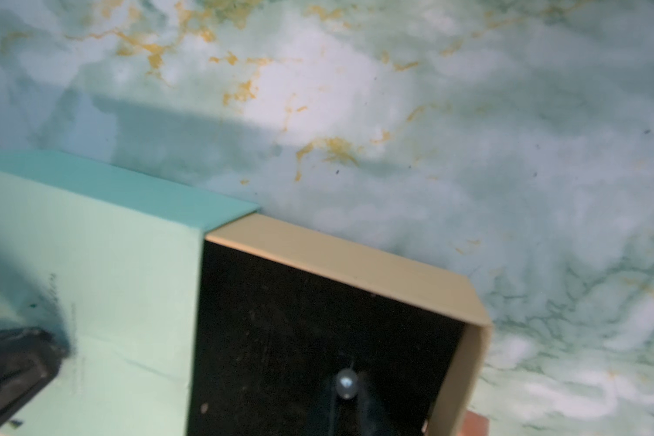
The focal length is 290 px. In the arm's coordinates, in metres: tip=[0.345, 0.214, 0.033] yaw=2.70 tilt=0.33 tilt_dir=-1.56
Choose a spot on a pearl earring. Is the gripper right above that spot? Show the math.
Pearl earring: at (346, 382)
Going straight down, the gripper lands at: (338, 391)
Error right in the image ~ 0.003 m
Error up in the image ~ 0.008 m
Image right, in the arm's axes = (cos(yaw), sin(yaw)) = (cos(2.70), sin(2.70)) = (-0.904, 0.427)
Image up, in the arm's axes = (-sin(yaw), cos(yaw)) = (-0.427, -0.904)
Move = error right * image right + error up * image up = 0.003 * (-0.904, 0.427) + 0.008 * (-0.427, -0.904) = (-0.006, -0.006) m
Target = tip + move = (0.345, 0.214) + (-0.006, -0.006) = (0.339, 0.208) m
Length of the move = sqrt((-0.006)**2 + (-0.006)**2) = 0.008 m
Lined up (within 0.02 m)? 0.008 < 0.02, so yes
